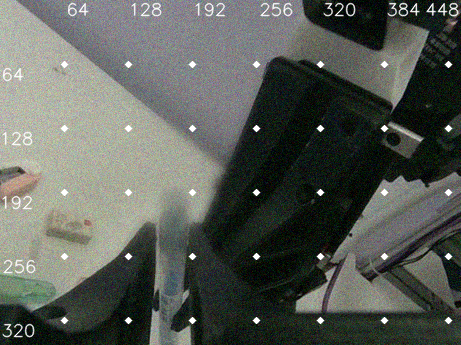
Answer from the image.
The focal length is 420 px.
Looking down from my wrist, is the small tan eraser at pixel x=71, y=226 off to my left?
Yes
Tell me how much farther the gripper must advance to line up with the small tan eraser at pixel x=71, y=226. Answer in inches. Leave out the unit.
9.0
